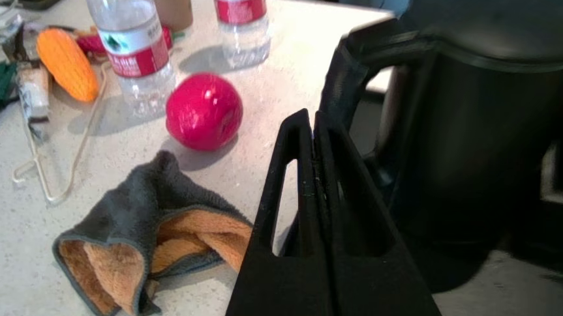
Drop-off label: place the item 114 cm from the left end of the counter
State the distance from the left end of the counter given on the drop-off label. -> 114 cm
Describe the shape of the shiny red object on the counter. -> Round, like a ball
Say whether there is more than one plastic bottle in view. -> Yes, two clear plastic bottles can be seen near the top of the photo.
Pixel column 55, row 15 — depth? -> It's 0.669 m away.
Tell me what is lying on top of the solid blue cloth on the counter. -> The cloth isn't solid blue; it is dark grey and orange, and nothing is lying on top of it.
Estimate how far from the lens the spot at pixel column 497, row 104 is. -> About 0.260 m.
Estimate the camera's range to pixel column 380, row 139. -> Estimated at 0.346 m.
